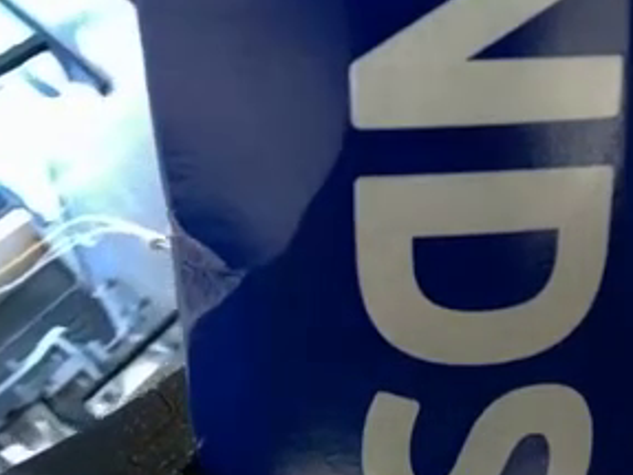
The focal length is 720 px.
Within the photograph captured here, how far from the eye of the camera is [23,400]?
4006mm

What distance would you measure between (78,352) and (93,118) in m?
1.457

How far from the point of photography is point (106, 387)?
396.1 centimetres

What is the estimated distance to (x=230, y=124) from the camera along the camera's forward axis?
0.189 ft

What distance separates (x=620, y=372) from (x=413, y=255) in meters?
0.022

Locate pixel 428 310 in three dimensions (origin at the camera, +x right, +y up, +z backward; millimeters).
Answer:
(10, -6, -61)

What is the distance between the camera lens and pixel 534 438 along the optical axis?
0.212 feet

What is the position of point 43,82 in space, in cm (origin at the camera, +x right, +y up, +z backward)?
(-128.4, 73.4, -346.6)

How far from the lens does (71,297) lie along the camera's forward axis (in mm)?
4416

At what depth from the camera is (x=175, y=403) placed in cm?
7.4

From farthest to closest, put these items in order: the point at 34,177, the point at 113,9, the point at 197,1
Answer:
the point at 34,177
the point at 113,9
the point at 197,1

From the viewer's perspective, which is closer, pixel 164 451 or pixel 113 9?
pixel 164 451

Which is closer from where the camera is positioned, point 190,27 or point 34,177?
point 190,27

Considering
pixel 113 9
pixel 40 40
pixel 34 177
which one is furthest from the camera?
pixel 34 177

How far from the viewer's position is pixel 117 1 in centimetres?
249.7

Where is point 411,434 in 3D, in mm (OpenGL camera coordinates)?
(9, -18, -64)

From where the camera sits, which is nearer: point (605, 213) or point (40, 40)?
point (605, 213)

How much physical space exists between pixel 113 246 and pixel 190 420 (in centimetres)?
426.7

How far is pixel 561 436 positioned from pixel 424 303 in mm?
19

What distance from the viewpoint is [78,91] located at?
10.711 feet

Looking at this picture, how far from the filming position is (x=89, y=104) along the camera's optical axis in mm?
3288

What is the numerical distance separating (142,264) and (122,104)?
3.897 ft
